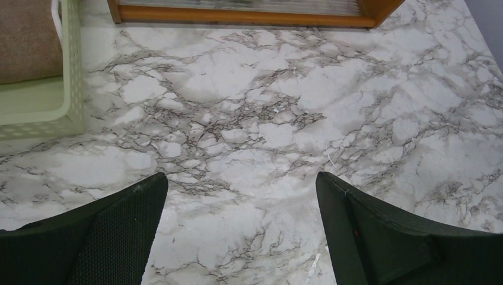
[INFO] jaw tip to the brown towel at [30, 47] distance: 0.31 m
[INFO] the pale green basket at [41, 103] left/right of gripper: Left
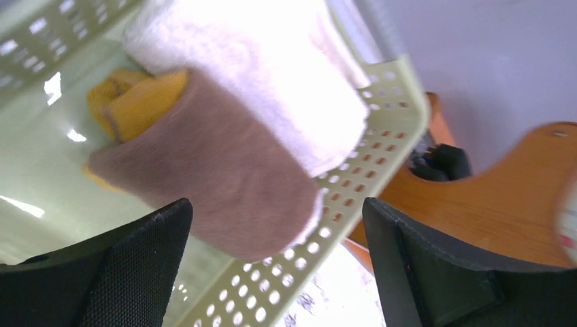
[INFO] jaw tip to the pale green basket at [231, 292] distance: 0.13 m
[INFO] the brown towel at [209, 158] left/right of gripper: Left
